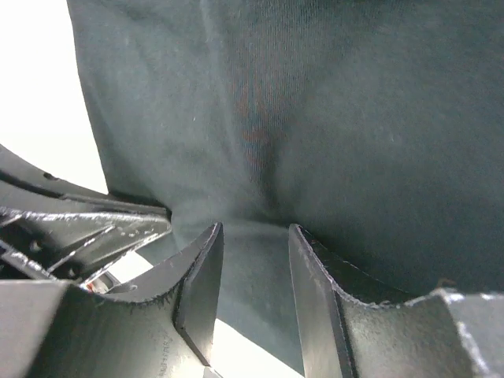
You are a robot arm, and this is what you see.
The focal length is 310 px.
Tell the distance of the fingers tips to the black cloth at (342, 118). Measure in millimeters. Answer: About 68 millimeters.
